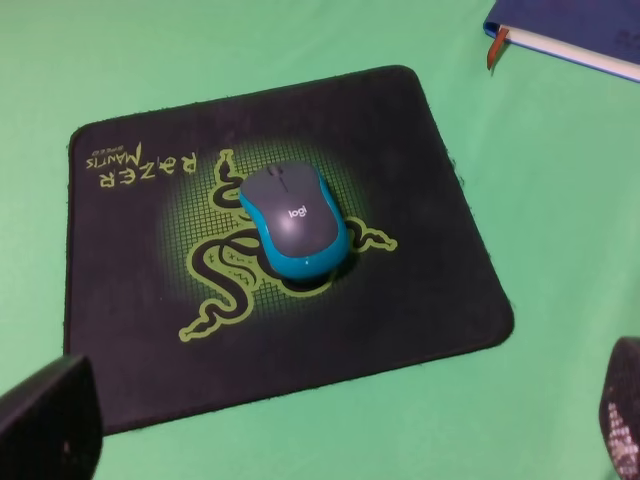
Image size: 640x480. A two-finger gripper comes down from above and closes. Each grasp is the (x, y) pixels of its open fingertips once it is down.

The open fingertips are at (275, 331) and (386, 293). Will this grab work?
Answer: No

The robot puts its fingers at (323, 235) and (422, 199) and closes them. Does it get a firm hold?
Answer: No

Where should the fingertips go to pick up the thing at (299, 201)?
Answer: [[242, 245], [350, 207]]

